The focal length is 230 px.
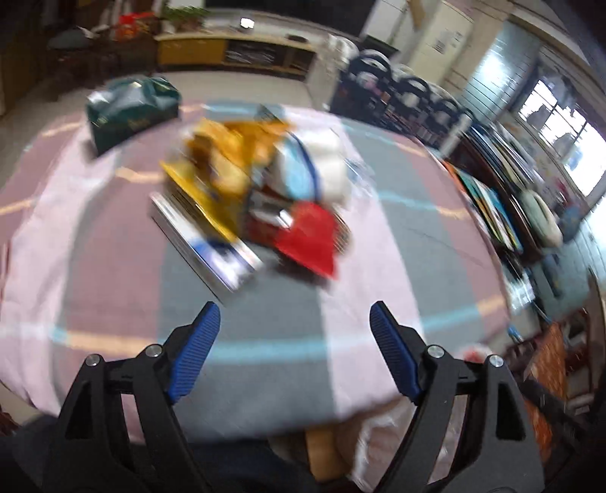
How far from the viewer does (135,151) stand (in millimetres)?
263

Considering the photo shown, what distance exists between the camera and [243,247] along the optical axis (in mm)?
214

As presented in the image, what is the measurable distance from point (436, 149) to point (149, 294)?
2.221 m

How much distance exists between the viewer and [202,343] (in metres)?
0.088

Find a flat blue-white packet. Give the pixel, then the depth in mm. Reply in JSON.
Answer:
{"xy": [212, 247], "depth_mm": 205}

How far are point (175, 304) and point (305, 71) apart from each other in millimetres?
2361

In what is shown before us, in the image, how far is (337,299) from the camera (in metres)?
0.234

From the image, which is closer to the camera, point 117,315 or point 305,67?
point 117,315

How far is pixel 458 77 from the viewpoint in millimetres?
1655

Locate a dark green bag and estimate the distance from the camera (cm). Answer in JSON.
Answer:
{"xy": [131, 108], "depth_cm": 23.8}

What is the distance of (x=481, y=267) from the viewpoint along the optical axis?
34.1 cm

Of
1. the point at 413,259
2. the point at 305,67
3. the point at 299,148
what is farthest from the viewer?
the point at 305,67

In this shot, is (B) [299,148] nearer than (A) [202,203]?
No

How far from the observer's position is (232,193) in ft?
0.598

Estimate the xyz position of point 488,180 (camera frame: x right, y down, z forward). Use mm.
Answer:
(684, -222, 576)

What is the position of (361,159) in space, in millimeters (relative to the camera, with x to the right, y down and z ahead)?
(126, -155, 397)

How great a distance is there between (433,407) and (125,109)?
0.422 m

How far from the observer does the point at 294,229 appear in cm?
22.1

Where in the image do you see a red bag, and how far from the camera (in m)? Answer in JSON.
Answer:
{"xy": [309, 237], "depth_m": 0.226}

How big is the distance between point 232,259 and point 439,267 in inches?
11.67
